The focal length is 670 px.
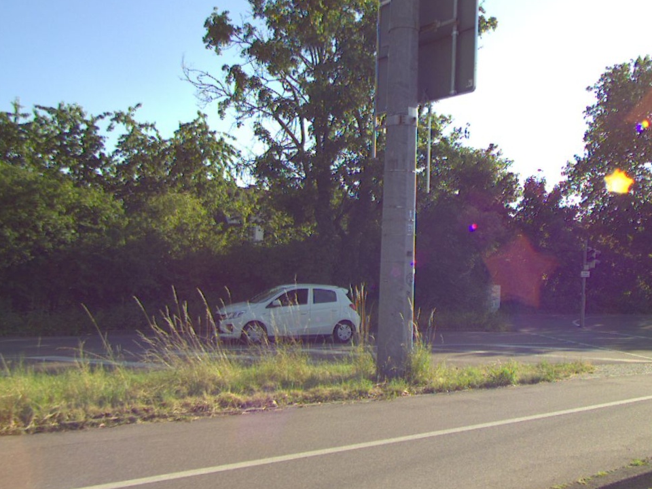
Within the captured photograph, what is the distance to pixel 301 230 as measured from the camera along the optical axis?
2855 cm

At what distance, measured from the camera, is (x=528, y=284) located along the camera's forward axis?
32579mm

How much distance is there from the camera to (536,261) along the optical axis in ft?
111

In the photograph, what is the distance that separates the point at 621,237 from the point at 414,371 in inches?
1259

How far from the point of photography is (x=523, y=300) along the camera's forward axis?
108 feet

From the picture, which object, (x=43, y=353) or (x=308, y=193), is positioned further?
(x=308, y=193)

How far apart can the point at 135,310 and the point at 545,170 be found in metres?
25.9

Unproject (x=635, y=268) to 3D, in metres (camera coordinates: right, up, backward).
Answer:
(17.08, -1.29, -36.74)

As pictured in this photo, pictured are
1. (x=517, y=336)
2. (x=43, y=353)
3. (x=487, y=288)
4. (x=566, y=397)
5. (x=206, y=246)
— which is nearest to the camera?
(x=566, y=397)

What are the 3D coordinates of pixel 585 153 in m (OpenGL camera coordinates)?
(15.07, 5.07, -39.18)

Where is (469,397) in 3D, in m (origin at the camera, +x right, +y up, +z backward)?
(1.79, -1.83, -8.21)

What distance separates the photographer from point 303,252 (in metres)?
22.4

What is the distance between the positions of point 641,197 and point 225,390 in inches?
1391

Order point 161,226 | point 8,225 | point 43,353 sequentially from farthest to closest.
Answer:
point 161,226
point 8,225
point 43,353

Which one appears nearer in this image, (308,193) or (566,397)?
(566,397)

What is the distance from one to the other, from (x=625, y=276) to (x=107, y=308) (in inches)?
1101

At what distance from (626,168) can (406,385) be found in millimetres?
31028

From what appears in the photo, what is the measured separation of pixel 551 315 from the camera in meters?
30.4

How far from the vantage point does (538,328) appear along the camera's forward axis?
2360cm

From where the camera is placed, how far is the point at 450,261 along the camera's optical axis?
80.0 feet

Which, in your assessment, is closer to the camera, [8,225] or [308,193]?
[8,225]

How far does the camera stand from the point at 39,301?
20149 mm

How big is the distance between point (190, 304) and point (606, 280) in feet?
78.9
